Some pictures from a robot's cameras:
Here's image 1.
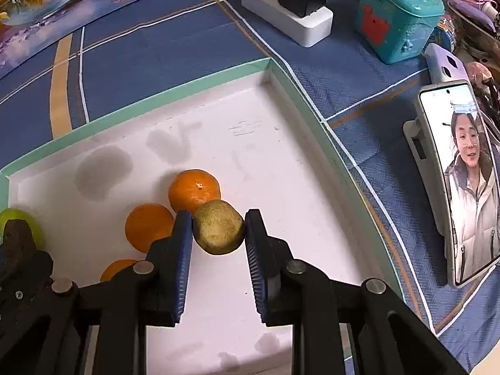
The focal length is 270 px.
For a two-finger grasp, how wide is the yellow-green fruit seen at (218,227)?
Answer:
approximately 0.024 m
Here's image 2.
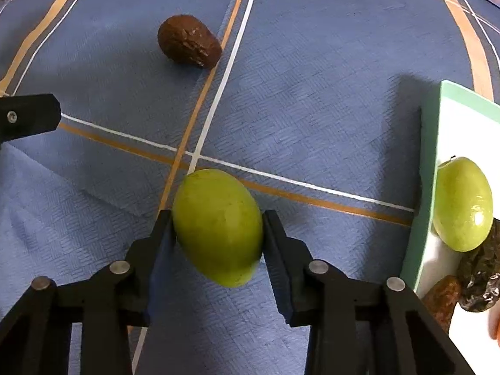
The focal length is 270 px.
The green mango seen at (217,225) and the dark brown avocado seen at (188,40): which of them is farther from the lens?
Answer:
the dark brown avocado
